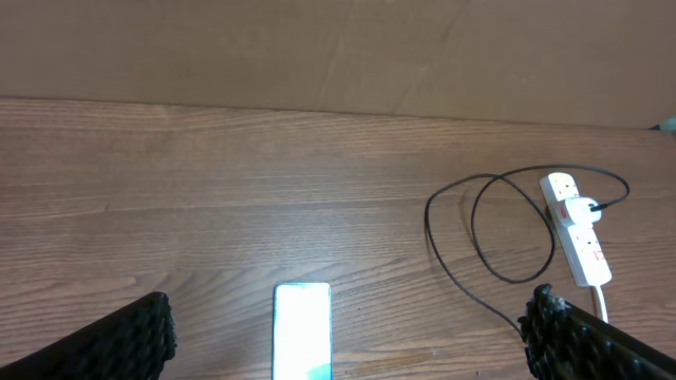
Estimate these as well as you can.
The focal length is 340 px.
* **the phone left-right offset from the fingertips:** 4.9 cm left
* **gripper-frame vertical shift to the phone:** 29.2 cm down
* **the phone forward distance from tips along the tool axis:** 24.8 cm
